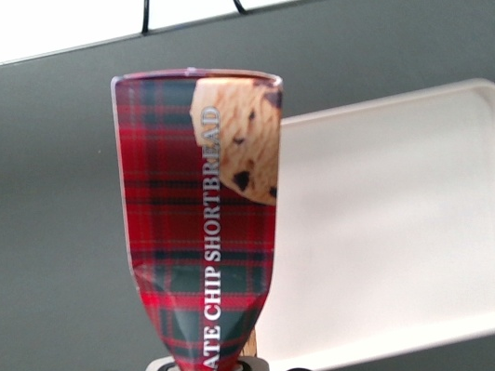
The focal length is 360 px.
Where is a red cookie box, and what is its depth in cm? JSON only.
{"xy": [203, 243], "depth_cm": 10.7}
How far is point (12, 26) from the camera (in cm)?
35.4
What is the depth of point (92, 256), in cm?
38.2
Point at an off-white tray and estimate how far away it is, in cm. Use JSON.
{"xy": [401, 226], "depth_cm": 38.7}
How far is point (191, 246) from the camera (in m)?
0.11
